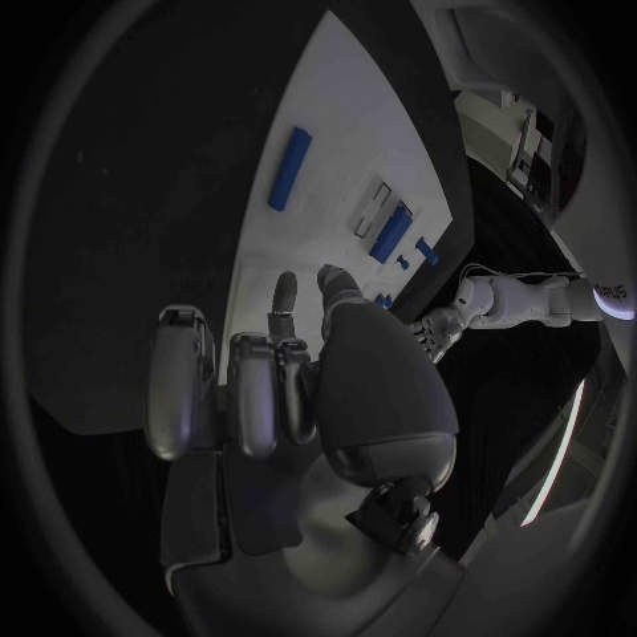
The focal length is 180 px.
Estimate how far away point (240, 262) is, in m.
0.15
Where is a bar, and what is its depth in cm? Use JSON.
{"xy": [289, 169], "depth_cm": 10.6}
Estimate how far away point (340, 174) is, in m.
0.14
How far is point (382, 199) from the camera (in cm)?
17.1
